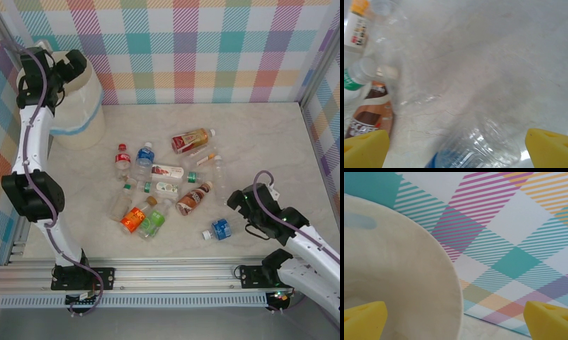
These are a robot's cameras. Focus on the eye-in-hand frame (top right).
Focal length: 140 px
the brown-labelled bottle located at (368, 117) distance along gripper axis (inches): 3.5
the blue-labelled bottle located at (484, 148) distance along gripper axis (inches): 2.2
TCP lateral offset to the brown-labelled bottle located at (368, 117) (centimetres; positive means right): -12.7
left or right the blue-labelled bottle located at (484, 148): right
